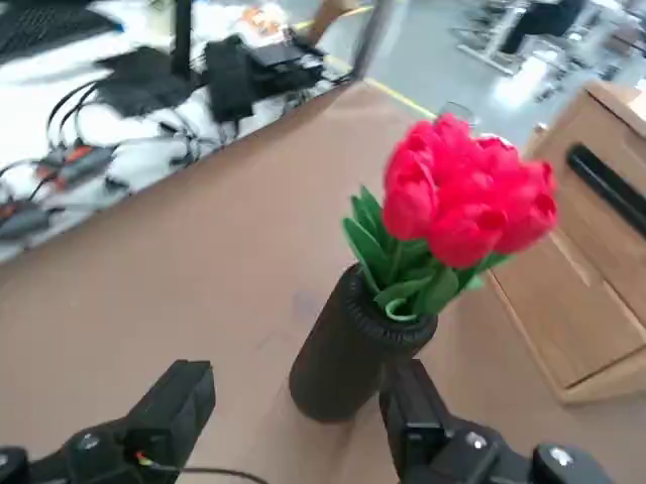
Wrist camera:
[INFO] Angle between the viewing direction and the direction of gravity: 45°
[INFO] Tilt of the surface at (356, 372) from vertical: 2°
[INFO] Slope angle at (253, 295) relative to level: 0°
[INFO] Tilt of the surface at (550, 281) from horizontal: 90°
